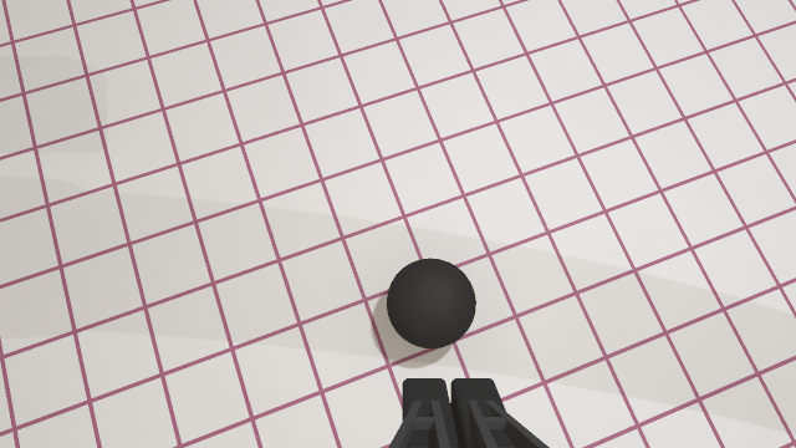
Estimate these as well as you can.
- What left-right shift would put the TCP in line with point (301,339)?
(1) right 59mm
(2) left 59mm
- 2
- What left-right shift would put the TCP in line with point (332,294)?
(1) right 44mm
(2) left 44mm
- 2
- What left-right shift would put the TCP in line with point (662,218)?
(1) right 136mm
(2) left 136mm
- 1
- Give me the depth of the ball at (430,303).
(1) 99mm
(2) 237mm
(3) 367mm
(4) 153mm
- 2
